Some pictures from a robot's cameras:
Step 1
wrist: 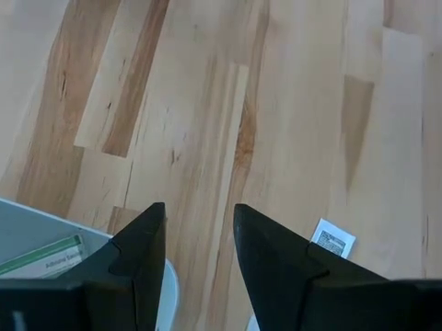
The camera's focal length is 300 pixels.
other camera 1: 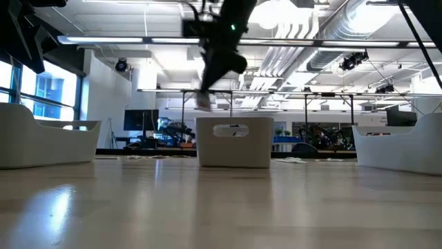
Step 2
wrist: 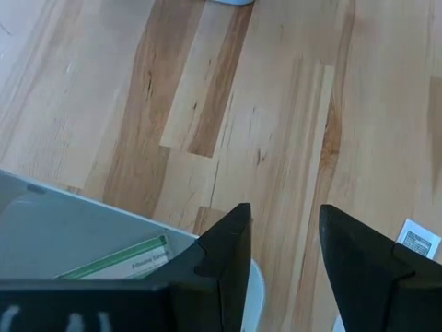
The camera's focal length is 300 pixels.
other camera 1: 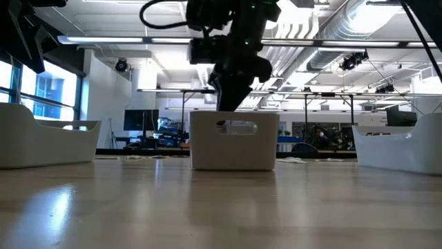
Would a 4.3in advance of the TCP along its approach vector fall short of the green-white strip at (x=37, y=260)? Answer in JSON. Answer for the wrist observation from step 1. {"result": false}
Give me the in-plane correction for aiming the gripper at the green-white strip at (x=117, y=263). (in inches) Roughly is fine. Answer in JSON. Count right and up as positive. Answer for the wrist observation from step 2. {"right_in": -4, "up_in": -3}
